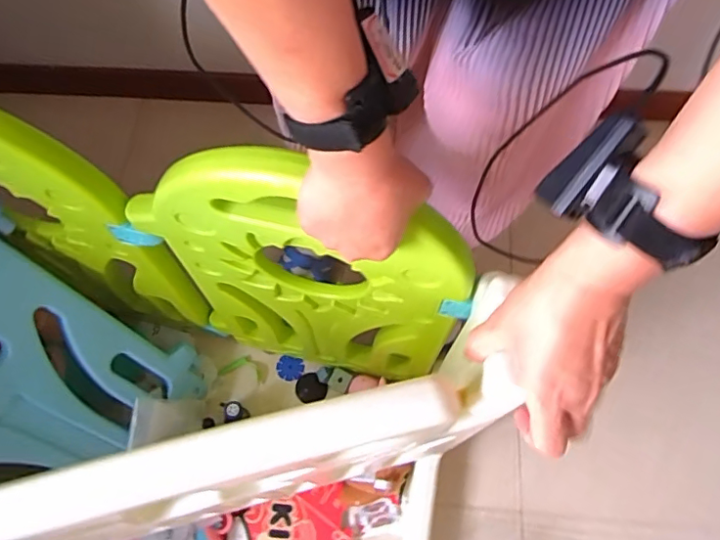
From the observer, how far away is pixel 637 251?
1.014 feet

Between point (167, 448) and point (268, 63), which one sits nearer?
point (268, 63)

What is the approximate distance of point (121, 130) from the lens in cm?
115.2

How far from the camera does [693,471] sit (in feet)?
3.020

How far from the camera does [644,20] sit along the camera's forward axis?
1.776ft

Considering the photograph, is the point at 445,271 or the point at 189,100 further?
the point at 189,100

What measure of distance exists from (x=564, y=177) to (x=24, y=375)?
26.81 inches

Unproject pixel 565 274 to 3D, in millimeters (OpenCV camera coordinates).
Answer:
(127, 3, 346)

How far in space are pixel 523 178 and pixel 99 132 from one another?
2.879ft

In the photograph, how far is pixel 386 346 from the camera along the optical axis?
79.9 cm

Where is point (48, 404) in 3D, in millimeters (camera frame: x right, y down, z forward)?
(-418, 180, 717)

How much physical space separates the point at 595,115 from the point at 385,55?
1.265ft

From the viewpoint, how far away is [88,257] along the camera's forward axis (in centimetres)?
72.5

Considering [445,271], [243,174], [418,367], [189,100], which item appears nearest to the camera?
[243,174]

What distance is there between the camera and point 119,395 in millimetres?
788

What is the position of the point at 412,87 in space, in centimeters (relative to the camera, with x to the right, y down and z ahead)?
(3.6, -12.6, 38.1)

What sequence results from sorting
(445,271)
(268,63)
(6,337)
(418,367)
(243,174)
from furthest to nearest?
1. (418,367)
2. (6,337)
3. (445,271)
4. (243,174)
5. (268,63)

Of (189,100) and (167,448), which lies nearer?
(167,448)

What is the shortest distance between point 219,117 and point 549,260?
3.455 ft

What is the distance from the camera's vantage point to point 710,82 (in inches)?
10.70

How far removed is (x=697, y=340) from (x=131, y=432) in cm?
98.6

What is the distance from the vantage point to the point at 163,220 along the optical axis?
0.541 m

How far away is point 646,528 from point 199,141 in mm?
1118
